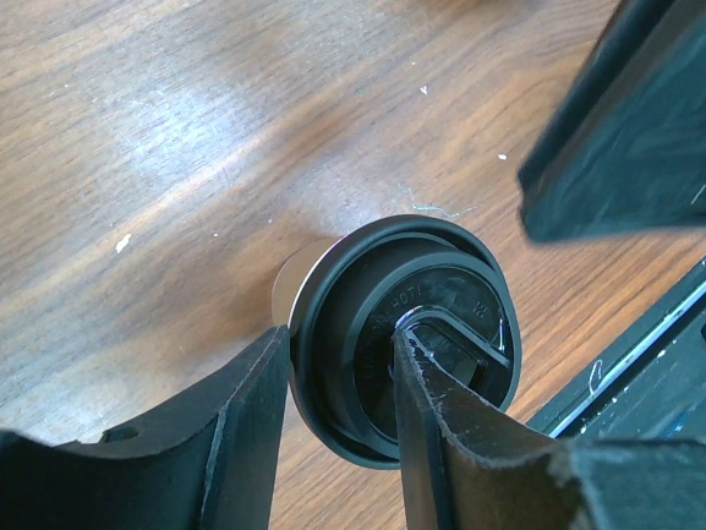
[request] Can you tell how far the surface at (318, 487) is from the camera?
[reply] 26.4 centimeters.
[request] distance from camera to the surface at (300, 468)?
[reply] 25.9 centimeters.
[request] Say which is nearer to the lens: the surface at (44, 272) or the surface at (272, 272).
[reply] The surface at (44, 272).
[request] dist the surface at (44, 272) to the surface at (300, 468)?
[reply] 15.8 centimeters.
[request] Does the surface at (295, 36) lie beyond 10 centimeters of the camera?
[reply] Yes.
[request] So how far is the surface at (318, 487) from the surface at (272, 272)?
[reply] 12.3 centimeters.
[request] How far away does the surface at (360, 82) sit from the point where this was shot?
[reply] 25.0 centimeters.
